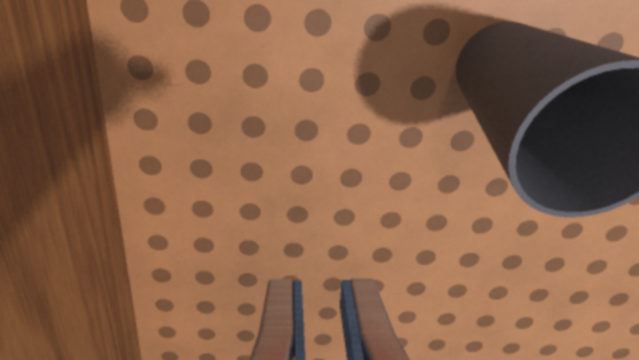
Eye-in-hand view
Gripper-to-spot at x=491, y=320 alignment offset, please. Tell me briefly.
About 0.178m right and 0.237m down.
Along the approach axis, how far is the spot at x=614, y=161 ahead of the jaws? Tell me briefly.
The spot at x=614, y=161: 0.098m.
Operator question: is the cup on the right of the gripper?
yes
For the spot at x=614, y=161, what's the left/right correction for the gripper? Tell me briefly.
It comes to 0.151m right.
